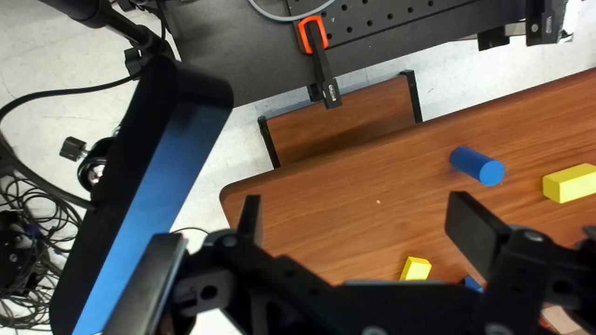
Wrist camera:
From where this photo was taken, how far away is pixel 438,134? about 439 millimeters
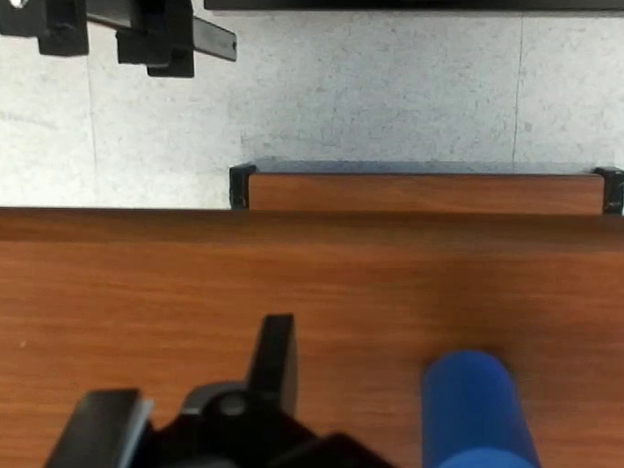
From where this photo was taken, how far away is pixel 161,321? about 236 millimeters
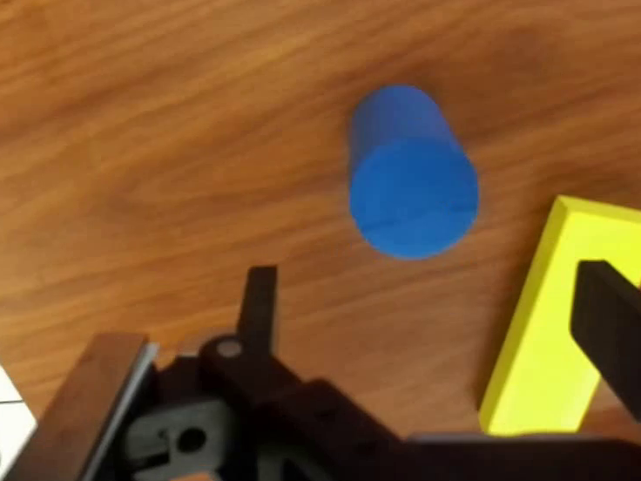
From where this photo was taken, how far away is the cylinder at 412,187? about 173 millimeters
